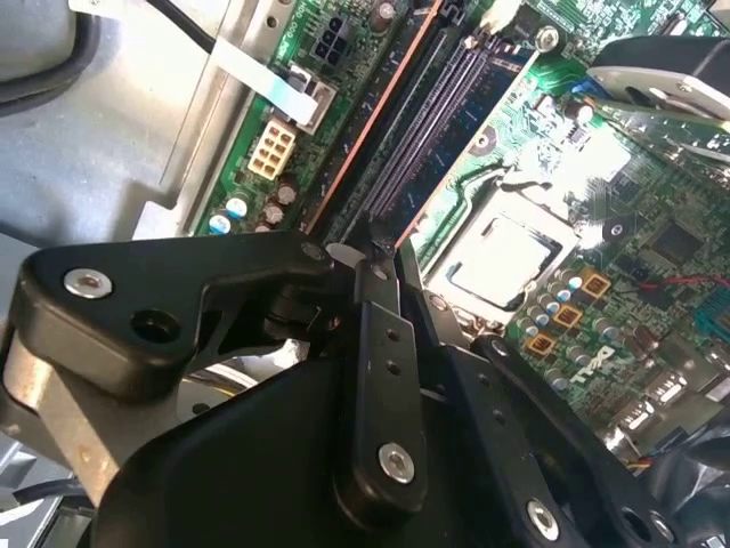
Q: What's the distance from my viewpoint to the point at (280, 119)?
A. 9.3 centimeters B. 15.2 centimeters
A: B
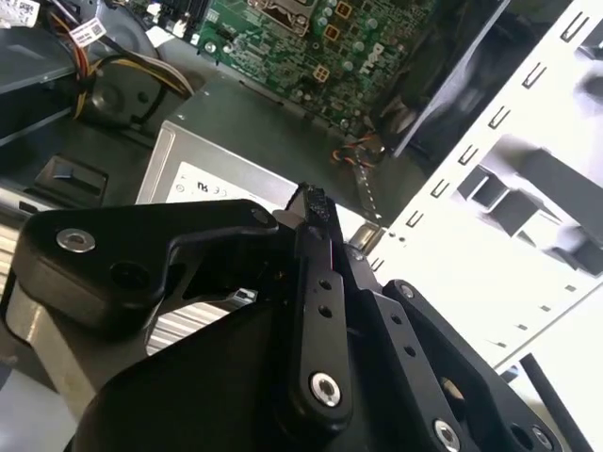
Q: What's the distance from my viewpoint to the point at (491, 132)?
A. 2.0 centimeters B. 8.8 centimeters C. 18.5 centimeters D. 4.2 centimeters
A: C
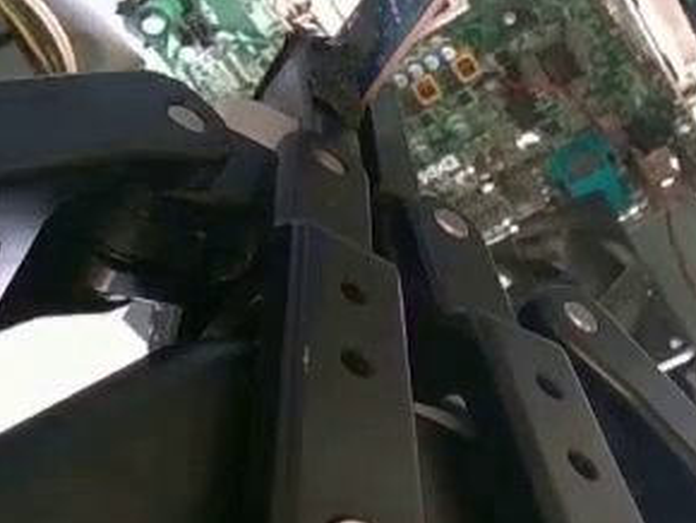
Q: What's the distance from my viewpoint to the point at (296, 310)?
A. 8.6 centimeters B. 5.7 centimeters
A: A
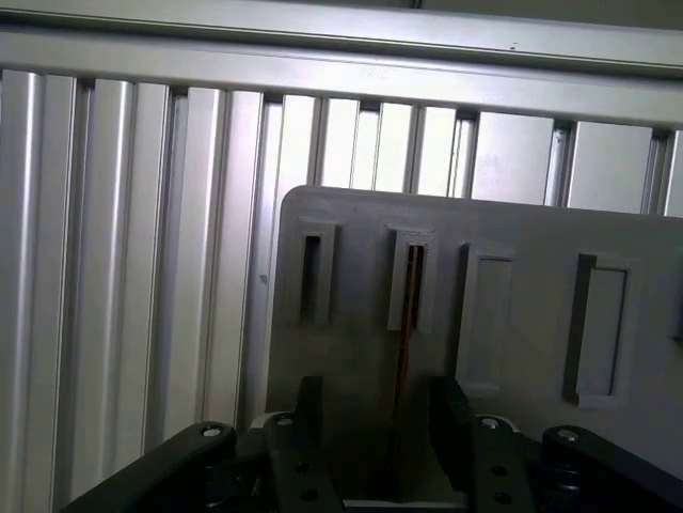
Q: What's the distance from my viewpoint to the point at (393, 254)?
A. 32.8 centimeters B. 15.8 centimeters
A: B
